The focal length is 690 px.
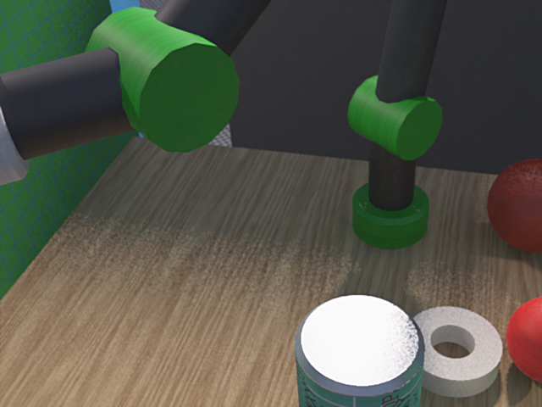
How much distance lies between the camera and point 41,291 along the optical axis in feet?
1.972

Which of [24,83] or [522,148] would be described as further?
[522,148]

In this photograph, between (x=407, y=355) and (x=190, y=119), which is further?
(x=407, y=355)

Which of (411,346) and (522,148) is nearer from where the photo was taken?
(411,346)

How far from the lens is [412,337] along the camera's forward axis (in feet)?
1.282

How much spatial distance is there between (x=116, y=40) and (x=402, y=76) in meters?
0.276

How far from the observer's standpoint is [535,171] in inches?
22.22

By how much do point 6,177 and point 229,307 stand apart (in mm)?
296

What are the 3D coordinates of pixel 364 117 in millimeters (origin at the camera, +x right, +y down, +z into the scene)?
(75, -69, 555)

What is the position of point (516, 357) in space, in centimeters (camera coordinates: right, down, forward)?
(17.0, 10.6, 47.7)

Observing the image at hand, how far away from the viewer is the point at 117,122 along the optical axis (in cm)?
31.0

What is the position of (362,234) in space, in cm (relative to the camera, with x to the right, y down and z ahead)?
(8.1, 2.8, 61.4)

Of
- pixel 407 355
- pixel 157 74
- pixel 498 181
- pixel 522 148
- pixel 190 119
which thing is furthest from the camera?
pixel 522 148

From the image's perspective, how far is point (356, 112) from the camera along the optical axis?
56.1cm

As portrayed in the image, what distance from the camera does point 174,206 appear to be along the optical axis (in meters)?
0.684

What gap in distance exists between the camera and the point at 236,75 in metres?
0.315

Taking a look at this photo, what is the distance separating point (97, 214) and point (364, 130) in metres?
0.284

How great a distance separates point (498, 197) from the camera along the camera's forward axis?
574 millimetres

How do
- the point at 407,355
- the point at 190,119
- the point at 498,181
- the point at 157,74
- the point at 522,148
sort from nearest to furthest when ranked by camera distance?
the point at 157,74 < the point at 190,119 < the point at 407,355 < the point at 498,181 < the point at 522,148

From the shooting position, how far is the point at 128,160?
754mm

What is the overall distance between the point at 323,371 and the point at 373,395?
29 mm

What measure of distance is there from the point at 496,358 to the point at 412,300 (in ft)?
0.301

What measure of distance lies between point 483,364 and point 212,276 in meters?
0.236
